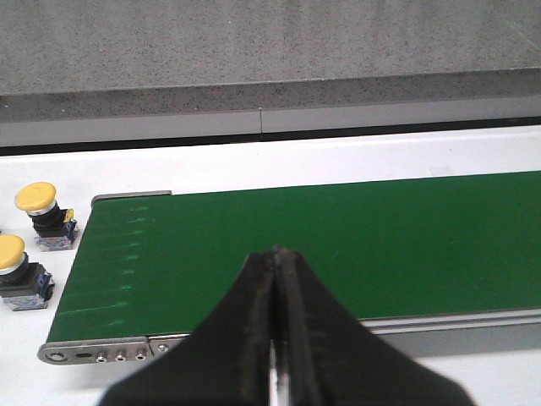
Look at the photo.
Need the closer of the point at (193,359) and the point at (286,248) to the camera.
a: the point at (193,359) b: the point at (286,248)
a
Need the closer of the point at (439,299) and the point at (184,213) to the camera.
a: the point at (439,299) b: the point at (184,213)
a
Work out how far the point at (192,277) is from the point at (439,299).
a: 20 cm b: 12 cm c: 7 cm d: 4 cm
a
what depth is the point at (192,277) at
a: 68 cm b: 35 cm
b
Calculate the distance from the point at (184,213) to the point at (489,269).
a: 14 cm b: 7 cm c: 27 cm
c
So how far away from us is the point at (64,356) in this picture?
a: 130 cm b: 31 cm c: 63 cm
b
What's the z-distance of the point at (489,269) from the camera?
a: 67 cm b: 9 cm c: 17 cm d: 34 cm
d
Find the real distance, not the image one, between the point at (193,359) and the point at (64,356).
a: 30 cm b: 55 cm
a
